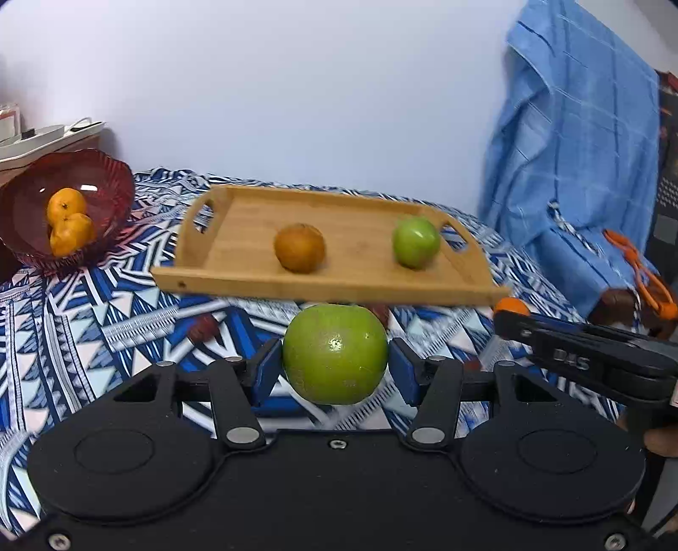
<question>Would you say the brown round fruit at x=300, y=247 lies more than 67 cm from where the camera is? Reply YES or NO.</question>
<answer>NO.</answer>
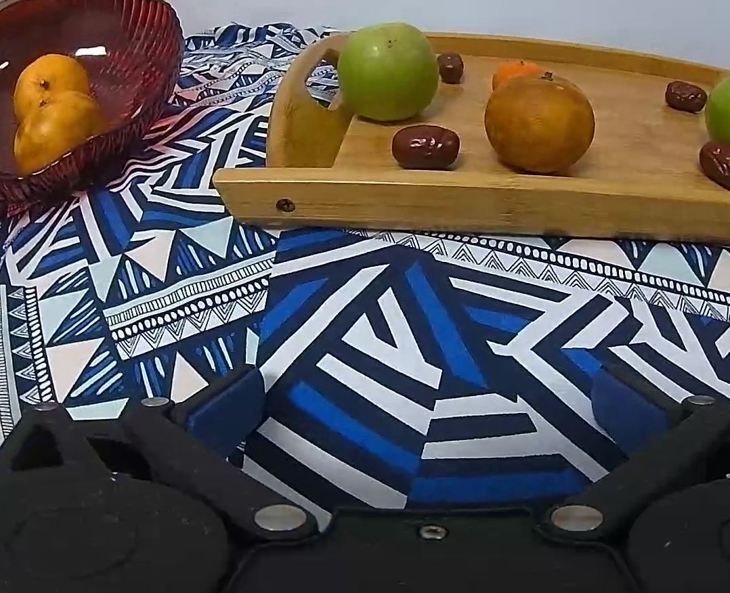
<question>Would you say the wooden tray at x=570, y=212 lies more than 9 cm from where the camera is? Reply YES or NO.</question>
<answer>YES.</answer>
